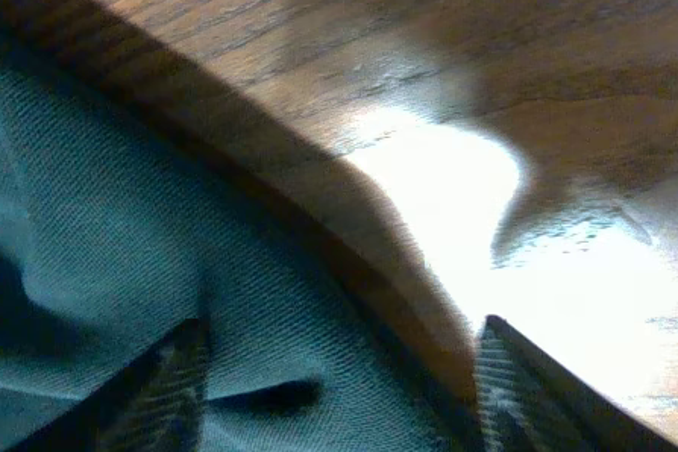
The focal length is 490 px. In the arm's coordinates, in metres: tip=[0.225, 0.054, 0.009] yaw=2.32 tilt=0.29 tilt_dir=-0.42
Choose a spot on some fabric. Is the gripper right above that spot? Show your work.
Fabric: at (55, 238)
Going straight down, the gripper lands at: (350, 319)
Gap right in the image ≈ -0.064 m
Gap up in the image ≈ 0.012 m
Image right, in the arm's axes = (cos(yaw), sin(yaw)) = (cos(2.32), sin(2.32)) = (-0.681, 0.732)
Image up, in the arm's axes = (-sin(yaw), cos(yaw)) = (-0.732, -0.681)
Move = gap right · image right + gap up · image up = -0.064 · (-0.681, 0.732) + 0.012 · (-0.732, -0.681) = (0.035, -0.055) m
Target = tip + move = (0.225, 0.054) + (0.035, -0.055) = (0.260, -0.001) m
Length of the move = √(0.035² + (-0.055)²) = 0.065 m
Lined up (within 0.02 m)? 0.065 ≥ 0.02, so no
